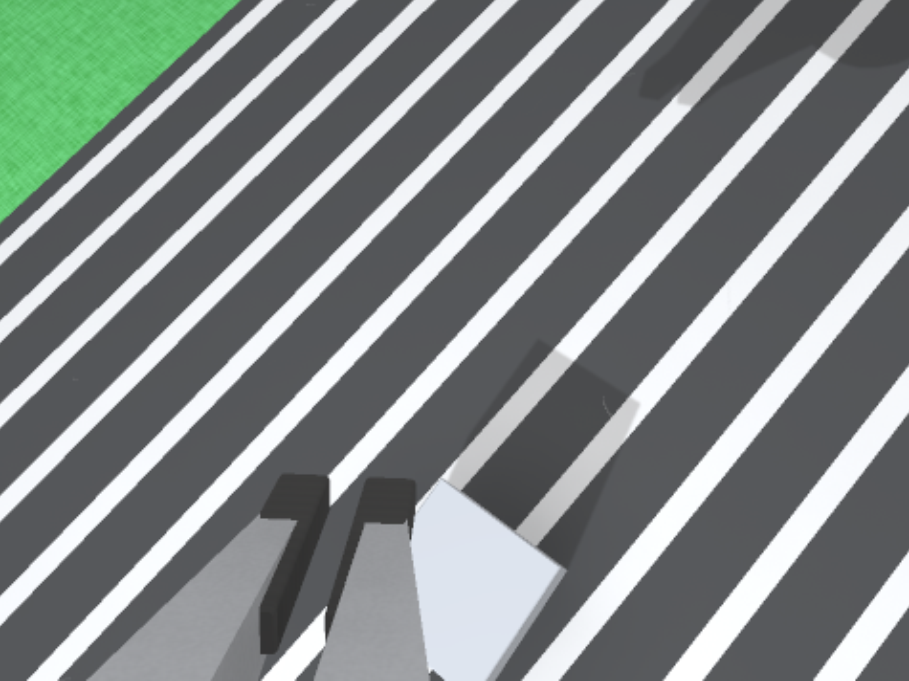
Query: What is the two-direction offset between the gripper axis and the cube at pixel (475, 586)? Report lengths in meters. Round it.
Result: Correction is 0.02 m to the right and 0.06 m down.
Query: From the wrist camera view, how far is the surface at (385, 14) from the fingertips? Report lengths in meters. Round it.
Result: Around 0.26 m, I'd say.
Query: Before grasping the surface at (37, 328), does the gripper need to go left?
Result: yep
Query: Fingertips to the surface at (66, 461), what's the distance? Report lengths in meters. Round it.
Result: About 0.20 m straight-line.
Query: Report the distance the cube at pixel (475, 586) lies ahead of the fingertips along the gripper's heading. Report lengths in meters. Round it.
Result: Roughly 0.05 m.
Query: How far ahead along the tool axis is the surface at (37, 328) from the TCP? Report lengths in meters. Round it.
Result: 0.17 m more.
